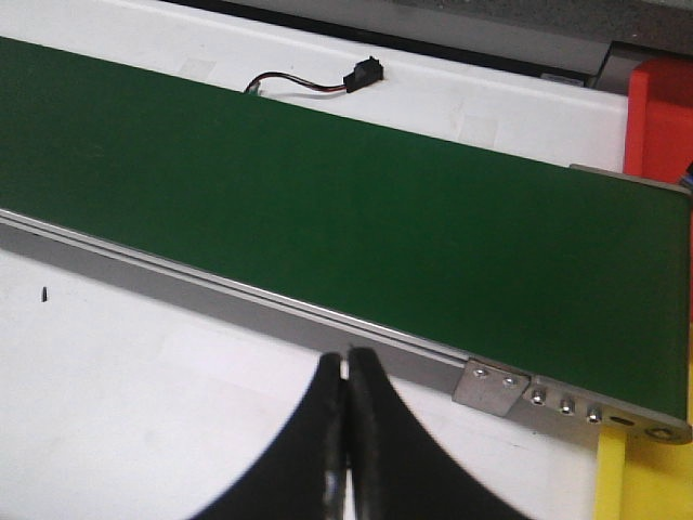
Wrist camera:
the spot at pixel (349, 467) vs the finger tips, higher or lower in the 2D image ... Lower.
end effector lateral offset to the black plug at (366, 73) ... 1.6 cm to the right.
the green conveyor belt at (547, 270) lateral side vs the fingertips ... Right.
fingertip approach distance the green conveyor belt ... 19.4 cm.
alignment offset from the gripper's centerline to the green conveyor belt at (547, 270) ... 11.6 cm to the right, 5.2 cm down.
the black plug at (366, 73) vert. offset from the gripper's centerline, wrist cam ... 4.8 cm up.
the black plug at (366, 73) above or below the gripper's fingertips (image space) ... Above.
